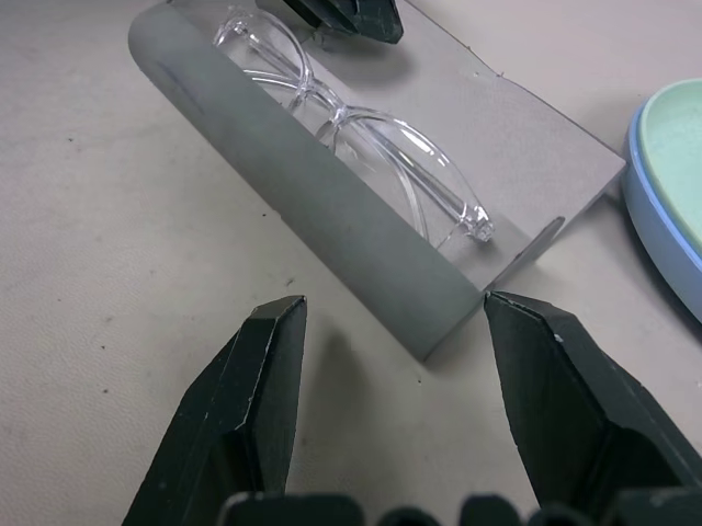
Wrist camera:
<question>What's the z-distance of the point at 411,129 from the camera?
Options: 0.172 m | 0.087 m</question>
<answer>0.172 m</answer>
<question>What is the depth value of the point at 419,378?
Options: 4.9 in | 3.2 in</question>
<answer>4.9 in</answer>
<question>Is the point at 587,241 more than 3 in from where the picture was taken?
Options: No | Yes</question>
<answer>Yes</answer>
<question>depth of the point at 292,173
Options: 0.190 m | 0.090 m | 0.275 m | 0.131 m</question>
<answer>0.131 m</answer>
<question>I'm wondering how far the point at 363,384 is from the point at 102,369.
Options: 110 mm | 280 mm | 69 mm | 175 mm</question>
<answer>69 mm</answer>
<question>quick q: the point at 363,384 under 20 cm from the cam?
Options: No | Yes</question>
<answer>Yes</answer>
